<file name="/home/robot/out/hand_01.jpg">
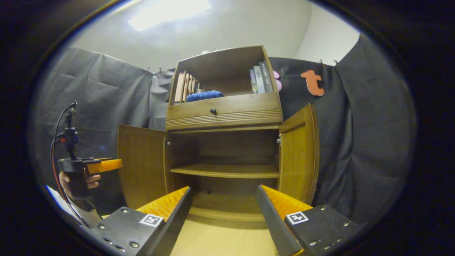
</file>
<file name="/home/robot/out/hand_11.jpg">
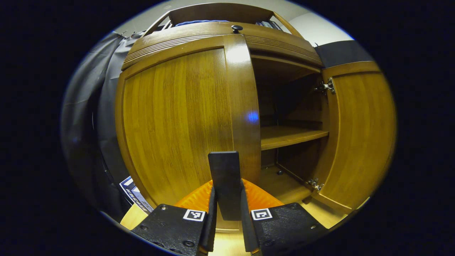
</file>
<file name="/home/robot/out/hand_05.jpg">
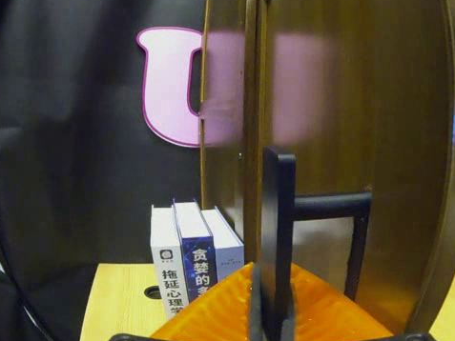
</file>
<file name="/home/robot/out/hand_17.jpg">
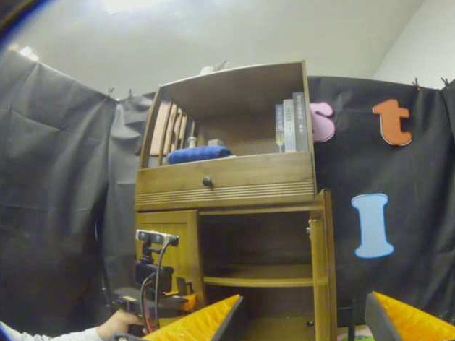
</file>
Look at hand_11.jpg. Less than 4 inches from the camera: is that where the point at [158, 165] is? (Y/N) N
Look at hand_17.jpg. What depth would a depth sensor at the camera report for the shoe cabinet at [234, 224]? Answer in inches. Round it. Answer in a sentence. In camera coordinates, the shoe cabinet at [234, 224] has a depth of 37 inches.
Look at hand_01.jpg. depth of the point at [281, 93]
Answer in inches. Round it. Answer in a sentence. In camera coordinates, the point at [281, 93] has a depth of 35 inches.
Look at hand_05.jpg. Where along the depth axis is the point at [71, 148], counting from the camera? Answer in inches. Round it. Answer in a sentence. The distance between the lens and the point at [71, 148] is 19 inches.
